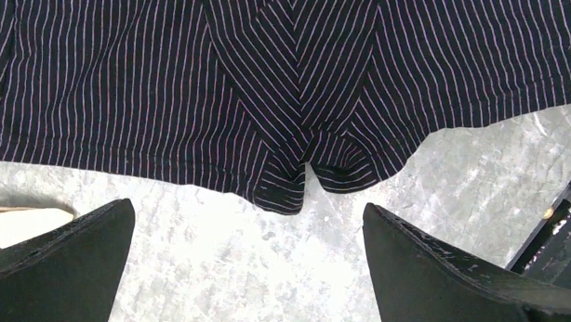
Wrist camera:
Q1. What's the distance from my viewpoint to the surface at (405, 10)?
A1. 229 millimetres

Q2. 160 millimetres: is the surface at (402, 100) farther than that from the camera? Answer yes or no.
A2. yes

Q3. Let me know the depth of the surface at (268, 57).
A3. 230 millimetres

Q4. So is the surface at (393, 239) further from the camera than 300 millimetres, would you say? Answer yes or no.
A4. no

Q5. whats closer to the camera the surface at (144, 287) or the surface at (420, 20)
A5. the surface at (420, 20)

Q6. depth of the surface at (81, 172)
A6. 255 millimetres

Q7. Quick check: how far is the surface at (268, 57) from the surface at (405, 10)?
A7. 81 millimetres

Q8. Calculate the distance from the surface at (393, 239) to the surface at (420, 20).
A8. 160 millimetres

